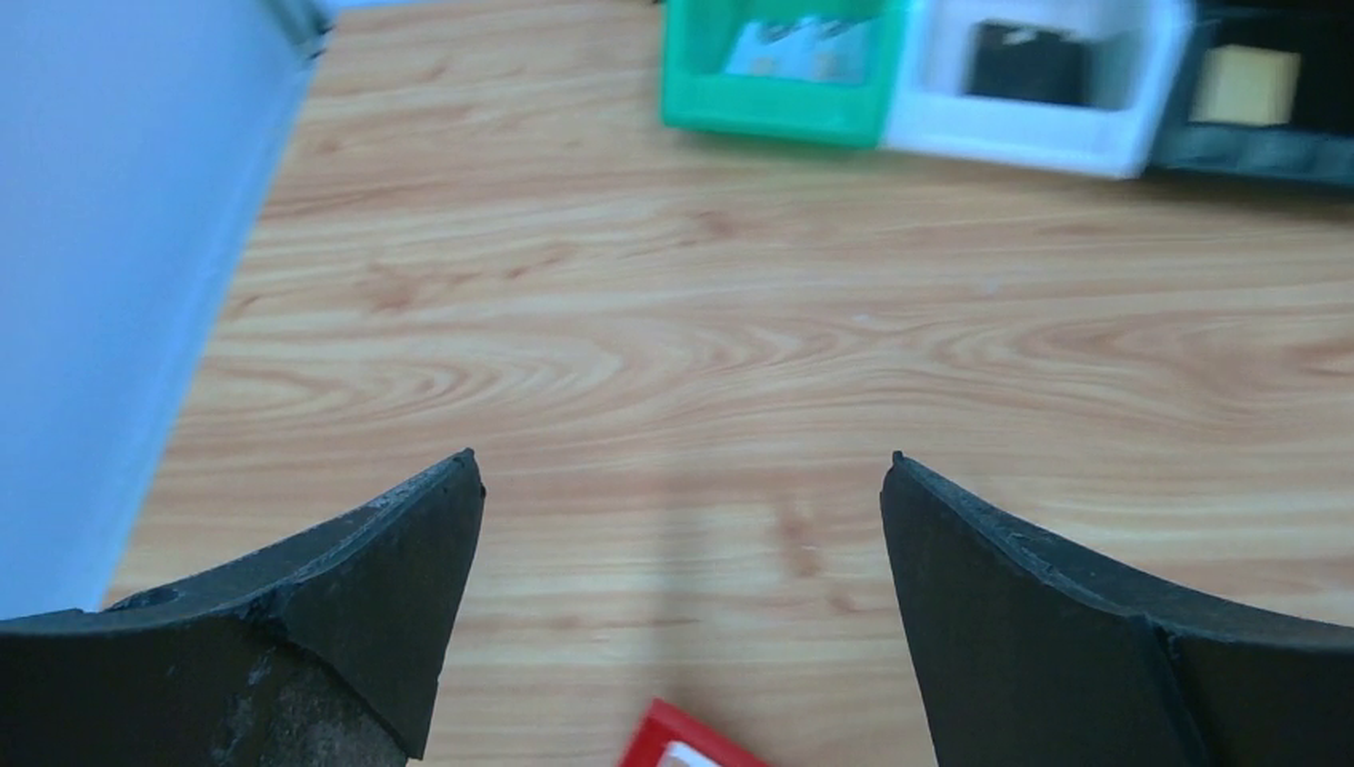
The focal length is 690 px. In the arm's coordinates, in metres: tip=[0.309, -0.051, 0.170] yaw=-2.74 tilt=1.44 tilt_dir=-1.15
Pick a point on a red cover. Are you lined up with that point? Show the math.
Red cover: pixel (669, 735)
Where the gripper would land if it went straight down: (732, 630)
Offset right in the picture: about -0.021 m
Offset up in the picture: about -0.041 m
Picture right, in the arm's axes = (cos(yaw), sin(yaw)) = (cos(-2.74), sin(-2.74)) = (-0.920, -0.391)
Picture up, in the arm's axes = (-sin(yaw), cos(yaw)) = (0.391, -0.920)
Move = offset right * picture right + offset up * picture up = -0.021 * (-0.920, -0.391) + (-0.041) * (0.391, -0.920) = (0.003, 0.046) m
New position = tip + move = (0.309, -0.051) + (0.003, 0.046) = (0.312, -0.005) m
Distance to move = sqrt(0.003^2 + 0.046^2) = 0.046 m
Lined up (within 0.02 m)? 0.046 >= 0.02, so no
